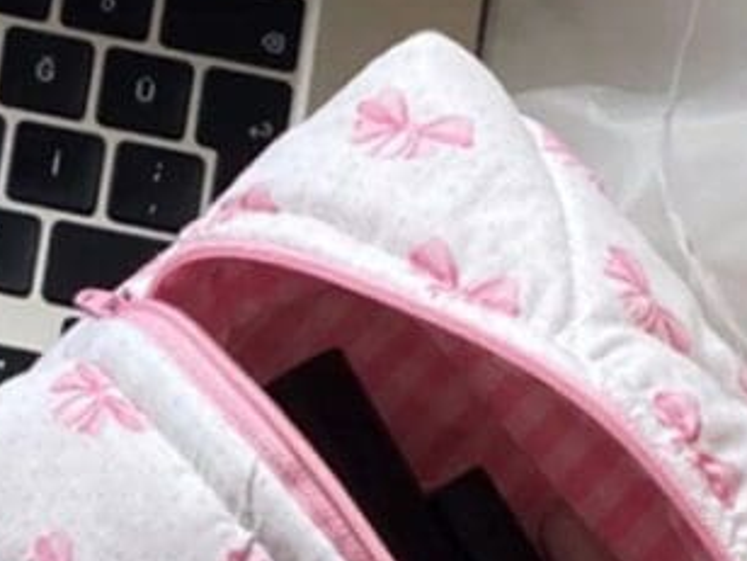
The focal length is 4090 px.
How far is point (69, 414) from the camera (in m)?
0.717
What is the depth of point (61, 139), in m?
0.786
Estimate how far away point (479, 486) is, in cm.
75.6
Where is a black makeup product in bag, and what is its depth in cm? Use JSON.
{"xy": [413, 535], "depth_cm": 74.3}
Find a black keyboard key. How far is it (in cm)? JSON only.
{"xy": [231, 20], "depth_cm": 79.6}
